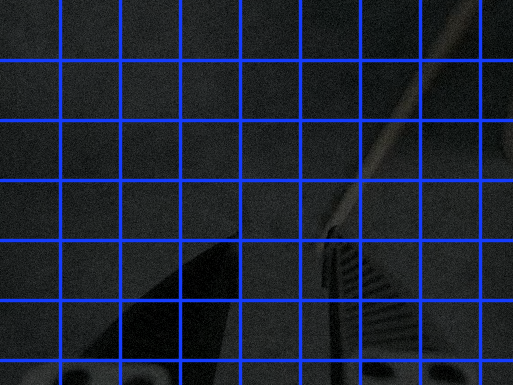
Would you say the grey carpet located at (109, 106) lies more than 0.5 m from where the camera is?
no
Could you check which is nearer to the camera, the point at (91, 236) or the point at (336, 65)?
point at (336, 65)
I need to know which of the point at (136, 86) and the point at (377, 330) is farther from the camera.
point at (136, 86)
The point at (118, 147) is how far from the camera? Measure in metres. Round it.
0.20
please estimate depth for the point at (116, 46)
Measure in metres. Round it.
0.18
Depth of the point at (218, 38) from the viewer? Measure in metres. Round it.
0.18
